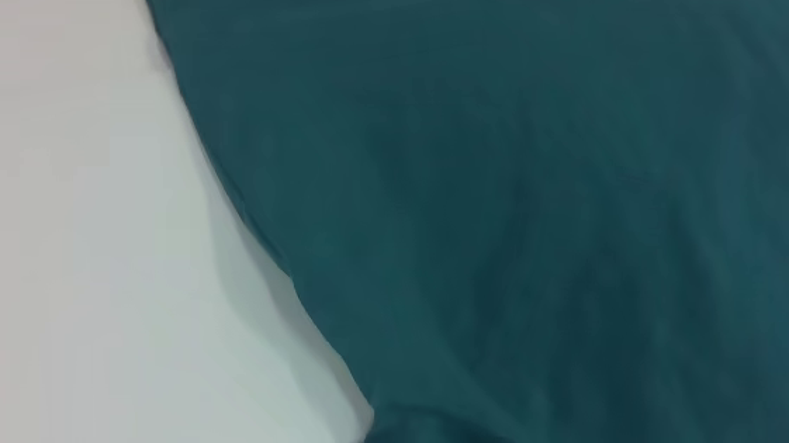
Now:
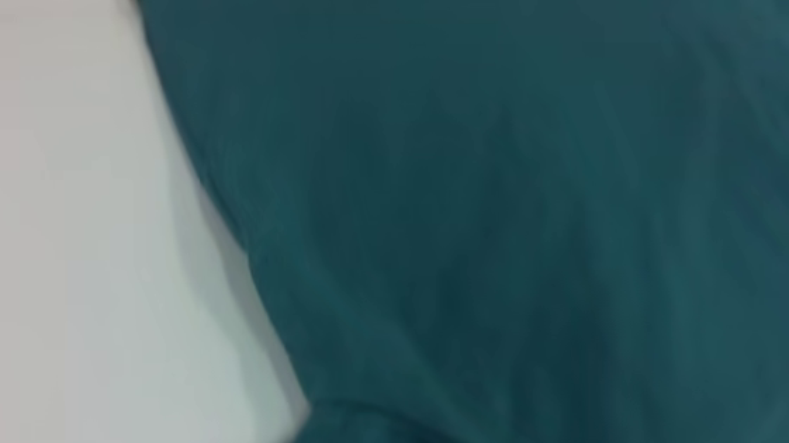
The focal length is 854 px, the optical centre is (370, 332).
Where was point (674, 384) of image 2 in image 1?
[712, 364]
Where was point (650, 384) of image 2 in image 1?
[688, 366]
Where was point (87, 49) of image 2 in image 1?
[125, 102]
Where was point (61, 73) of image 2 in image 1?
[103, 129]
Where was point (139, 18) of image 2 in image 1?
[170, 65]
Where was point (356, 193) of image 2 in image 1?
[386, 209]
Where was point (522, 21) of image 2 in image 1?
[538, 15]
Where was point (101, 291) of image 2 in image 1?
[157, 331]
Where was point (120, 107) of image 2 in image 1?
[159, 154]
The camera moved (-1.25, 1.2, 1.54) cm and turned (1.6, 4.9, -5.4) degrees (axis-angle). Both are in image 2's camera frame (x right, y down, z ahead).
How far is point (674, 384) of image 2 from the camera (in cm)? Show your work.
Same point in image 1: (712, 364)
Lens distortion: small
Corrected for the turn = (712, 364) rotated by (-1.6, -4.9, 5.4) degrees = (625, 414)
Parallax in x = 625 − 674 = -49 px
Pixels from centre = 625 − 370 = 255 px
Depth = (focal length × move right − pixels from centre × move ahead) ÷ parallax = (854 × (-1.25) − 255 × 1.54) ÷ (-49) = (-1067.5 − 392.7) ÷ (-49) = -1460.2 ÷ (-49) = 29.8 cm
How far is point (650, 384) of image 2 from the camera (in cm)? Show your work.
Same point in image 1: (688, 366)
Lens distortion: small
Corrected for the turn = (688, 366) rotated by (-1.6, -4.9, 5.4) degrees = (602, 414)
Parallax in x = 602 − 650 = -48 px
Pixels from centre = 602 − 370 = 232 px
Depth = (focal length × move right − pixels from centre × move ahead) ÷ parallax = (854 × (-1.25) − 232 × 1.54) ÷ (-48) = (-1067.5 − 357.28) ÷ (-48) = -1424.78 ÷ (-48) = 29.7 cm
